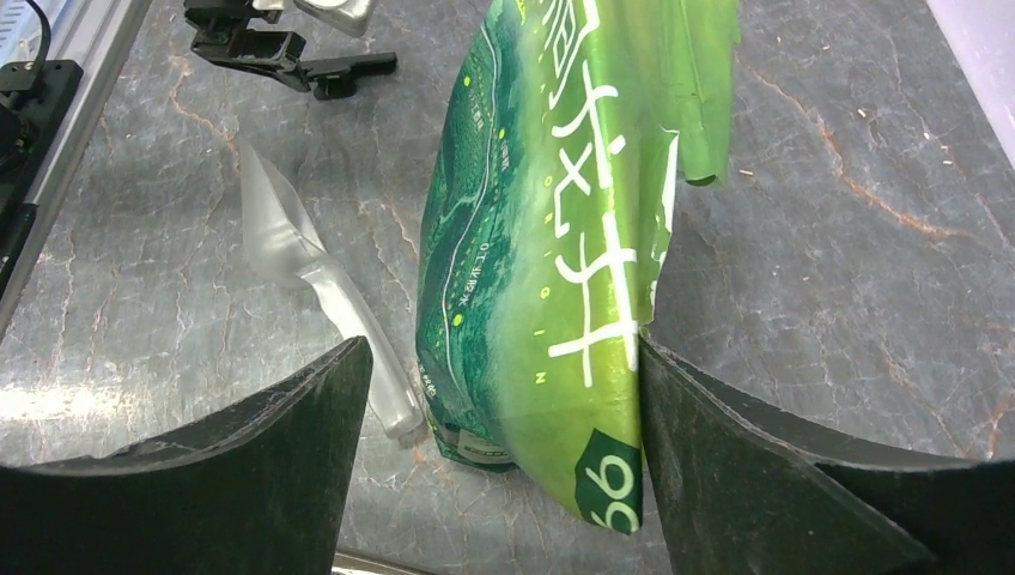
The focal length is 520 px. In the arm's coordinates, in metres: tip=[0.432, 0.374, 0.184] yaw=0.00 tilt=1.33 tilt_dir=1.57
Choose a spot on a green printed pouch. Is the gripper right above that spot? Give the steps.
Green printed pouch: pixel (587, 120)
Going straight down, the gripper lands at: (498, 354)
Gap right in the image ≈ 0.025 m
Gap up in the image ≈ 0.055 m
Image right, in the arm's axes = (cos(yaw), sin(yaw)) = (cos(0.00), sin(0.00)) = (1.000, 0.000)
Image up, in the arm's axes = (-sin(yaw), cos(yaw)) = (0.000, 1.000)
Move = gap right × image right + gap up × image up = 0.025 × (1.000, 0.000) + 0.055 × (0.000, 1.000) = (0.025, 0.055) m
New position = tip + move = (0.432, 0.374) + (0.025, 0.055) = (0.457, 0.429) m
Distance to move = √(0.025² + 0.055²) = 0.060 m
Lined up (within 0.02 m)? 0.060 ≥ 0.02, so no
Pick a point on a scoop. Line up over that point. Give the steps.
Scoop: pixel (290, 258)
Going straight down, the gripper lands at: (498, 354)
Gap right in the image ≈ -0.131 m
Gap up in the image ≈ 0.105 m
Image right, in the arm's axes = (cos(yaw), sin(yaw)) = (cos(0.00), sin(0.00)) = (1.000, 0.000)
Image up, in the arm's axes = (-sin(yaw), cos(yaw)) = (0.000, 1.000)
Move = gap right × image right + gap up × image up = -0.131 × (1.000, 0.000) + 0.105 × (0.000, 1.000) = (-0.131, 0.105) m
New position = tip + move = (0.432, 0.374) + (-0.131, 0.105) = (0.301, 0.479) m
Distance to move = √((-0.131)² + 0.105²) = 0.168 m
Lined up already (within 0.02 m)? 0.168 ≥ 0.02, so no
